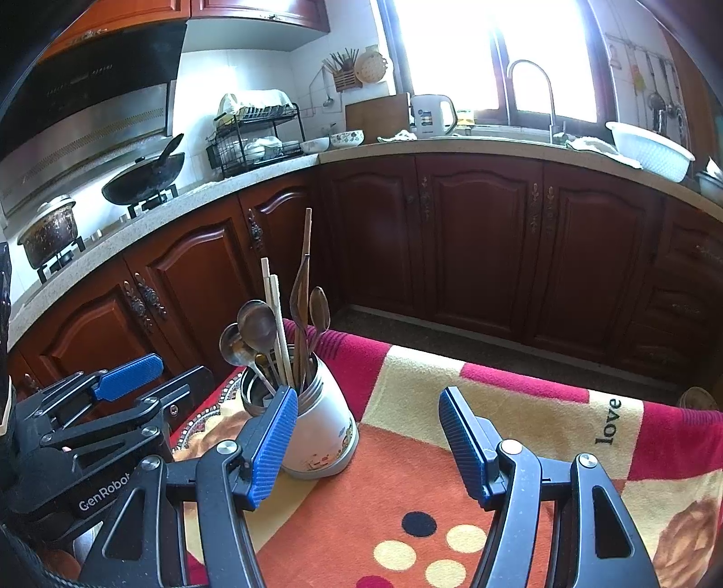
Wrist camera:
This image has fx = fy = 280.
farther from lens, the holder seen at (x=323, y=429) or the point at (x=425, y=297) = the point at (x=425, y=297)
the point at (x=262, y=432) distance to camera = 0.09 metres
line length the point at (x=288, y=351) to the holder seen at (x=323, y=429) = 0.09 metres
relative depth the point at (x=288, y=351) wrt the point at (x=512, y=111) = -0.62 metres
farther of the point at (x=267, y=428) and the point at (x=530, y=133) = the point at (x=530, y=133)
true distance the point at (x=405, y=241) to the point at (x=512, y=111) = 0.90 metres
